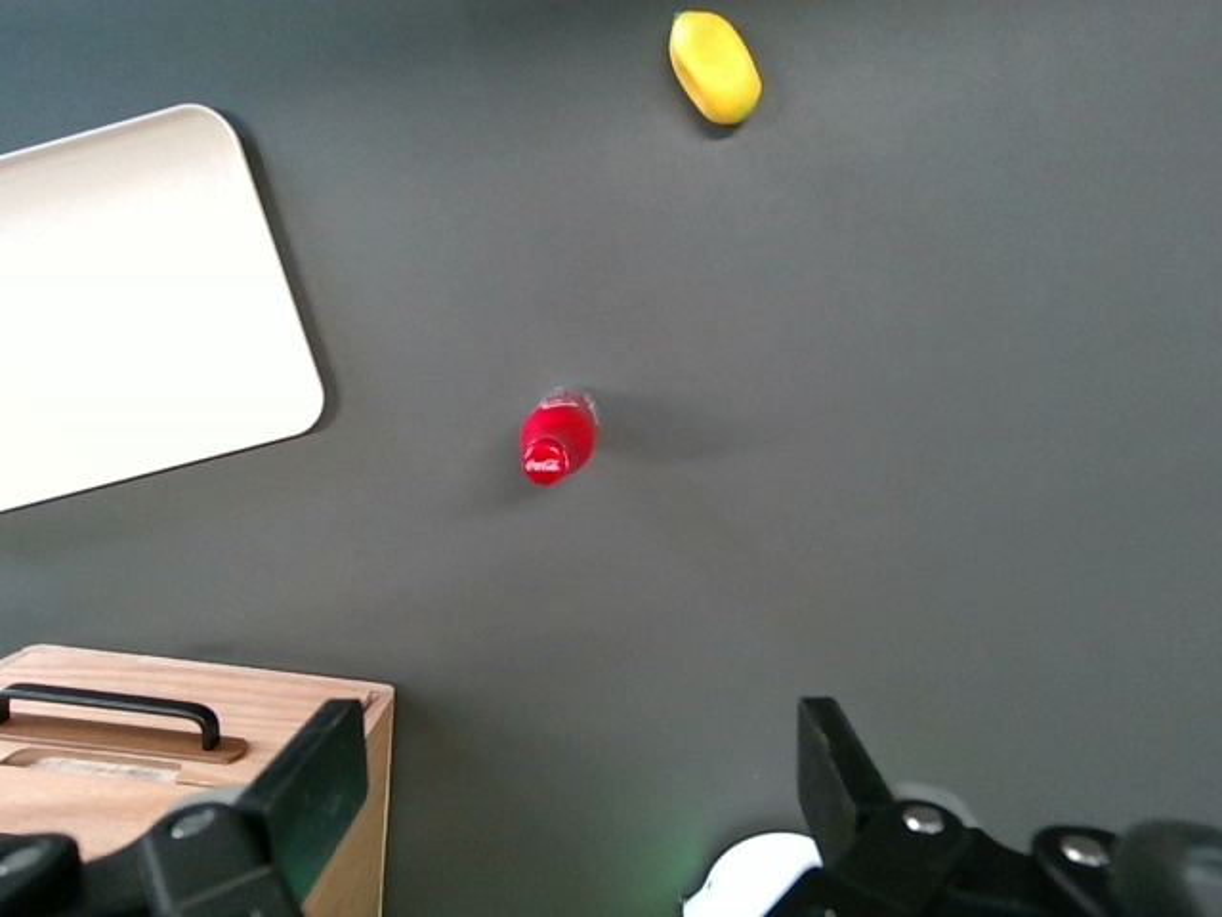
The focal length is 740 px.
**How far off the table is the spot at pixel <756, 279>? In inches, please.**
Its height is 0.0 inches.

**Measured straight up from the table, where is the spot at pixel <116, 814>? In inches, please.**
Its height is 7.5 inches.

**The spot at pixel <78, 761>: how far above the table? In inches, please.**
Its height is 5.6 inches.

